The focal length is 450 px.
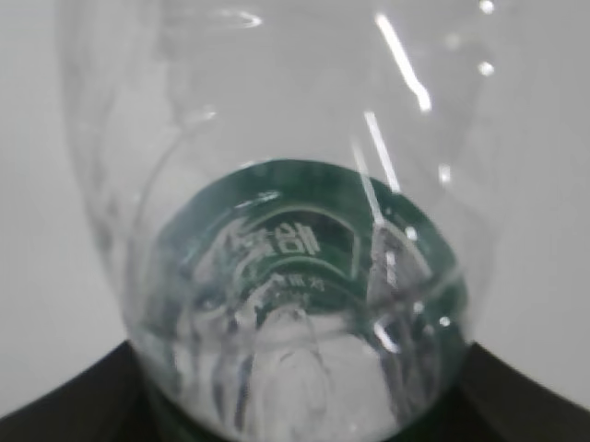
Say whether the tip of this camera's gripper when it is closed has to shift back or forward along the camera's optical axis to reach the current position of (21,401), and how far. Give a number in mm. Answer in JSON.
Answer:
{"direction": "forward", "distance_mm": 117}

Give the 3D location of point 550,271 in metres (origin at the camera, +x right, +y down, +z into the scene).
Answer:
(0.167, 0.044, 0.301)

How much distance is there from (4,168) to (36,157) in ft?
0.109

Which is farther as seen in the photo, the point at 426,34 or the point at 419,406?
the point at 426,34

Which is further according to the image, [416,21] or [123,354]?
[416,21]

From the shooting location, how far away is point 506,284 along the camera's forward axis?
1.011 ft

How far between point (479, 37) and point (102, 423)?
363mm

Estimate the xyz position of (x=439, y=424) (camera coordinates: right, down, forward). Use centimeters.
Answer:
(2.5, 3.8, 7.9)

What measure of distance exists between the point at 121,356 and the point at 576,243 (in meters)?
0.305

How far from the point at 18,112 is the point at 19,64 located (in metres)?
0.043

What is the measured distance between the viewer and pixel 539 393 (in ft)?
0.230

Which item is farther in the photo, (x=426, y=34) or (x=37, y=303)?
(x=426, y=34)

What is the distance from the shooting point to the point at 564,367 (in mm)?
291

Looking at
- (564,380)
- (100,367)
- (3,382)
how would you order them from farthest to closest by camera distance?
(564,380), (3,382), (100,367)

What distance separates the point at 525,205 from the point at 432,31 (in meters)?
0.150

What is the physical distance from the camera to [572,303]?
0.295 metres

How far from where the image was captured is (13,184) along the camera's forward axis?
28.4 cm

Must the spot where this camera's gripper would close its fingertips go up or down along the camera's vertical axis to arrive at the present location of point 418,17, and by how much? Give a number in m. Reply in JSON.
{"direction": "up", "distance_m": 0.171}

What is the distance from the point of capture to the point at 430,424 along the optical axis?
0.084m

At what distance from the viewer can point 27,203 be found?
11.44 inches

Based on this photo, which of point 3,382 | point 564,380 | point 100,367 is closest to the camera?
point 100,367

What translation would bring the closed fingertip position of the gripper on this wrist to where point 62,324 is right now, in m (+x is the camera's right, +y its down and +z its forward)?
(-0.146, 0.050, 0.164)

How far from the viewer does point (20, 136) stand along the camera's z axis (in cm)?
30.5

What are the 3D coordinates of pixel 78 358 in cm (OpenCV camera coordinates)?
(-13.8, 9.8, 28.9)

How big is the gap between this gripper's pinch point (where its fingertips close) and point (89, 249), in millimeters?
265

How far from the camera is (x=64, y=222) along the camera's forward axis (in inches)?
12.60

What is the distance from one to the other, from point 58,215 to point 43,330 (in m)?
0.083
